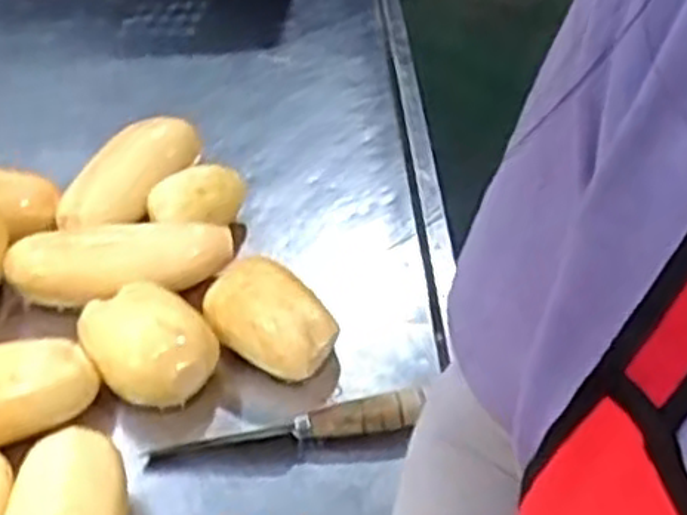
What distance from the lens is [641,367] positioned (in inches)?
10.47

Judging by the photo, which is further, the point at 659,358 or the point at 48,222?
the point at 48,222

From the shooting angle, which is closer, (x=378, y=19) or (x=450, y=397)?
(x=450, y=397)

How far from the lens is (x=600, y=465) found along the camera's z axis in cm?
27.7

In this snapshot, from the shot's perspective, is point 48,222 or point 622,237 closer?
point 622,237

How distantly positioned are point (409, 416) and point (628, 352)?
1.425 feet

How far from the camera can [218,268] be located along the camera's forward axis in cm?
82.1

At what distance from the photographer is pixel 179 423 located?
725 millimetres

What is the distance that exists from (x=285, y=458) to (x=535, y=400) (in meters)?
0.401

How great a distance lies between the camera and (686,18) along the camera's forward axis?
253 mm

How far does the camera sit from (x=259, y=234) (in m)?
0.863

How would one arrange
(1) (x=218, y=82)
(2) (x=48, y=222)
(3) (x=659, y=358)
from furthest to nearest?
(1) (x=218, y=82) > (2) (x=48, y=222) > (3) (x=659, y=358)

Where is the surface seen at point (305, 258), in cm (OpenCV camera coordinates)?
(-3.4, 0.1, 87.8)

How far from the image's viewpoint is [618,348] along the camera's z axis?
272 millimetres

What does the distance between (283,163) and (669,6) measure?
70.8 centimetres

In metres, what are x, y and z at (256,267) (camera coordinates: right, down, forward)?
(-0.066, 0.007, 0.738)

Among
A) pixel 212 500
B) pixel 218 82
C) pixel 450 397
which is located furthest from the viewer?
pixel 218 82

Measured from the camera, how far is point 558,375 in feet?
0.970

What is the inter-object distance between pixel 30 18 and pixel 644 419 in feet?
3.519

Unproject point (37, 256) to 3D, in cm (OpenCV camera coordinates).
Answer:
(-24.0, -0.1, 76.0)

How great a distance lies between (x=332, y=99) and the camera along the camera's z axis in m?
1.032

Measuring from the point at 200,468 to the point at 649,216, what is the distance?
47.3cm

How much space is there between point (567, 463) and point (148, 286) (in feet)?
1.735
